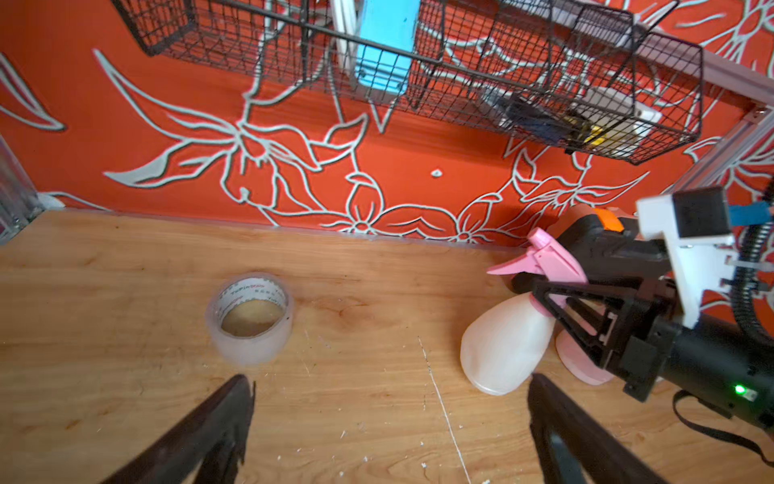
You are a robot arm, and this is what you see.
Question: Is it accurate to tell a viewer of this photo that the white tape roll sits on the left side of the all-pink spray nozzle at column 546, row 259? Answer in JSON.
Answer: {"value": "yes"}

Question: Which way should I push the white tape roll to get it closer to the all-pink spray nozzle: right or left, from the camera's view? Answer in JSON.
Answer: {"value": "right"}

Question: Would the white tape roll have a bigger row number than the all-pink spray nozzle in an image array where row 0 is the top? Answer in JSON.
Answer: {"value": "yes"}

